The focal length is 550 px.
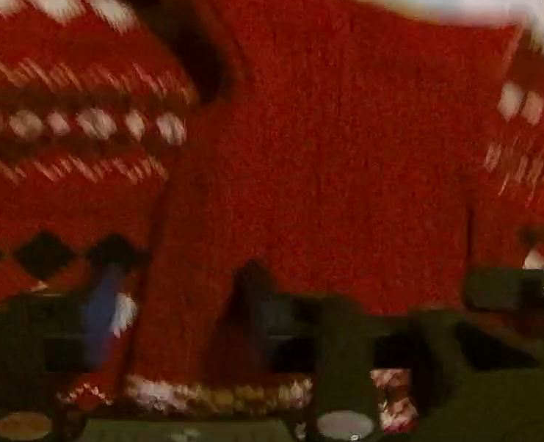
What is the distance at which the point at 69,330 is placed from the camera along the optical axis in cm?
9.4

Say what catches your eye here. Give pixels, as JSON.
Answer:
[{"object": "red knit sweater", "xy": [343, 122]}]

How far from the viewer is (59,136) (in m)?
0.15

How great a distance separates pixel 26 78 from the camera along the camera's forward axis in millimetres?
149

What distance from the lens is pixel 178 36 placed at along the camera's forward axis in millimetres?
178

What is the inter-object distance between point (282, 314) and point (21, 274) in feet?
0.26

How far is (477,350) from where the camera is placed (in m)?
0.09

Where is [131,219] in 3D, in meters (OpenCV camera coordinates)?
(-0.042, 0.000, 0.161)

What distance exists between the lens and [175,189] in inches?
6.65

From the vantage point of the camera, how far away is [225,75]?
0.18 meters

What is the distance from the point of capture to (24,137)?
0.15 meters

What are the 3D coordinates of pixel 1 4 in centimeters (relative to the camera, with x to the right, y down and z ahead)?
(-8.5, -6.8, 14.9)

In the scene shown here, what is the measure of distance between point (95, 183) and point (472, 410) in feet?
0.41

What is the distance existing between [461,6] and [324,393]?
0.32 m

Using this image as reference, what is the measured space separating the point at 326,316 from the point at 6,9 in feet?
0.44
